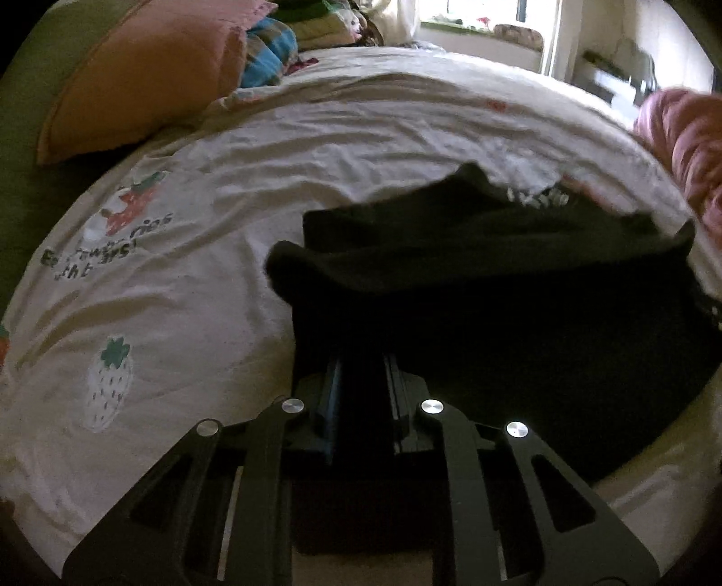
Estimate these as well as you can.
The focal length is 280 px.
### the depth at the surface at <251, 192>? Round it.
23 cm

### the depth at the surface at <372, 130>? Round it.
31 cm

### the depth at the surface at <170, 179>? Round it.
27 cm

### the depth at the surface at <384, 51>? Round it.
92 cm

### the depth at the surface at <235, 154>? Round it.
28 cm

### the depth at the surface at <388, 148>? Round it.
28 cm

